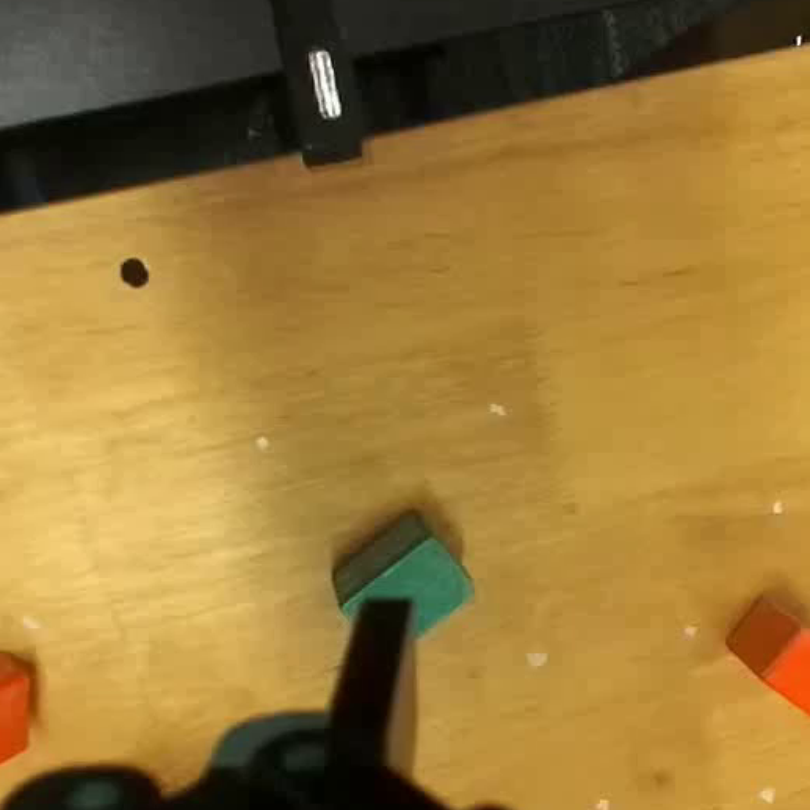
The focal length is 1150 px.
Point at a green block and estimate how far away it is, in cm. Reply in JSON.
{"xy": [403, 566], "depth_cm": 38.8}
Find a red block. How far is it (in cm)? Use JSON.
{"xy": [785, 652], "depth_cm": 43.0}
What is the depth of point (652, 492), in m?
0.433
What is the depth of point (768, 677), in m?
0.431
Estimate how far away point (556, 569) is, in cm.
43.3
